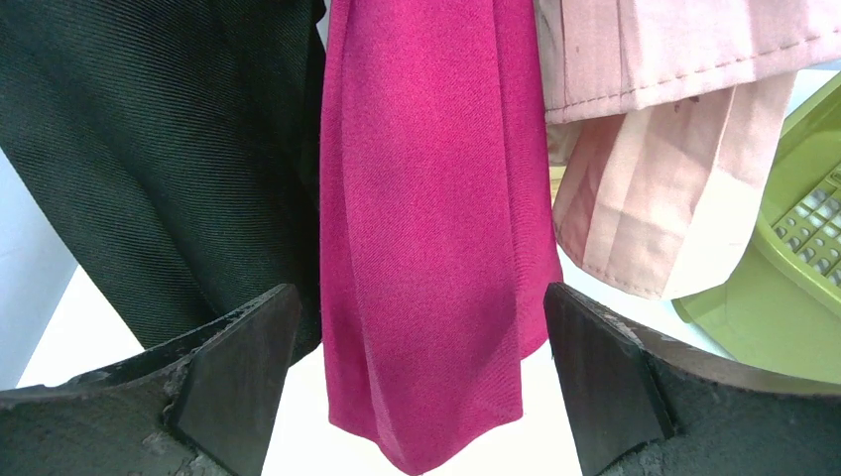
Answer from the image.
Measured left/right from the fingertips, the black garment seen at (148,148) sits 3.2 inches left.
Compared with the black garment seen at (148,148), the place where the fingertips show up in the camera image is lower.
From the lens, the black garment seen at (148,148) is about 5.0 inches away.
